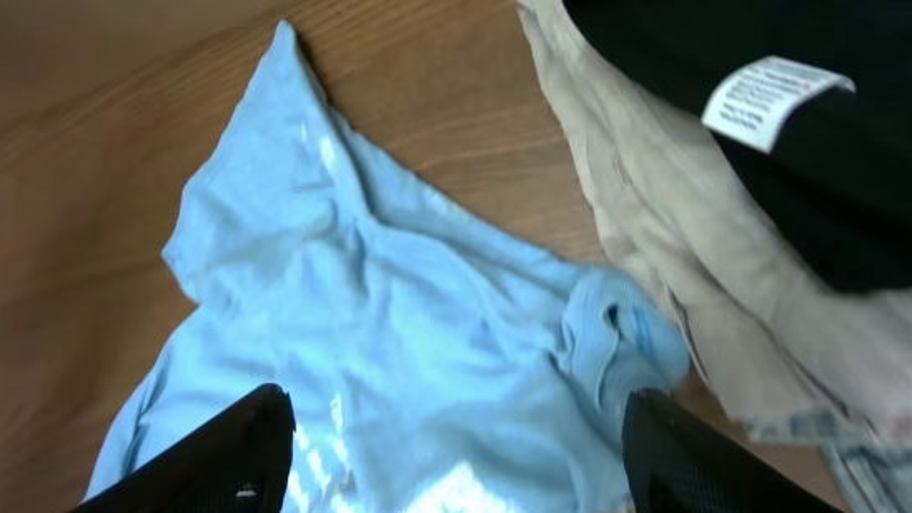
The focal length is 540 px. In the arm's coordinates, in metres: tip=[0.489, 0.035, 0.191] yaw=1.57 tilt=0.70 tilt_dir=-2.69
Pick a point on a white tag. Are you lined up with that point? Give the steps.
White tag: pixel (758, 95)
Going straight down, the gripper lands at: (586, 355)
Error right in the picture ≈ 0.066 m
Error up in the picture ≈ 0.081 m
Picture right, in the arm's axes = (cos(yaw), sin(yaw)) = (cos(1.57), sin(1.57)) = (0.001, 1.000)
Picture up, in the arm's axes = (-sin(yaw), cos(yaw)) = (-1.000, 0.001)
Move = error right × picture right + error up × picture up = 0.066 × (0.001, 1.000) + 0.081 × (-1.000, 0.001) = (-0.081, 0.066) m
New position = tip + move = (0.489, 0.035) + (-0.081, 0.066) = (0.408, 0.101) m
Length of the move = √((-0.081)² + 0.066²) = 0.104 m
Lined up (within 0.02 m)? 0.104 ≥ 0.02, so no
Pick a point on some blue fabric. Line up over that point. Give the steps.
Blue fabric: pixel (458, 352)
Going straight down, the gripper lands at: (586, 355)
Error right in the picture ≈ -0.072 m
Error up in the picture ≈ -0.001 m
Picture right, in the arm's axes = (cos(yaw), sin(yaw)) = (cos(1.57), sin(1.57)) = (0.001, 1.000)
Picture up, in the arm's axes = (-sin(yaw), cos(yaw)) = (-1.000, 0.001)
Move = error right × picture right + error up × picture up = -0.072 × (0.001, 1.000) + (-0.001) × (-1.000, 0.001) = (0.001, -0.072) m
New position = tip + move = (0.489, 0.035) + (0.001, -0.072) = (0.490, -0.037) m
Length of the move = √(0.001² + (-0.072)²) = 0.072 m
Lined up to begin with (within 0.02 m)? 0.072 ≥ 0.02, so no
